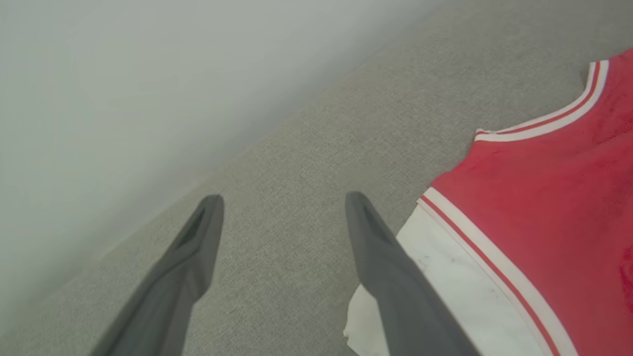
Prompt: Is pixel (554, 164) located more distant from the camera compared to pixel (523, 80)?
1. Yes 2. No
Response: 2

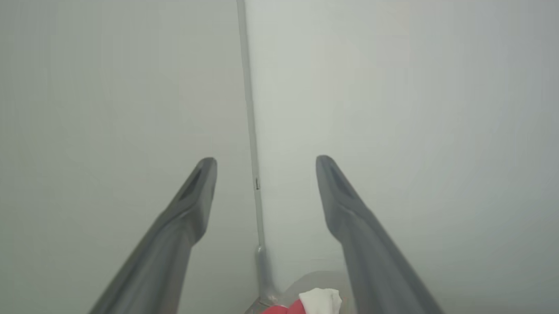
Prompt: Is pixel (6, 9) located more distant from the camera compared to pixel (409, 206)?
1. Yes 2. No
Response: 2

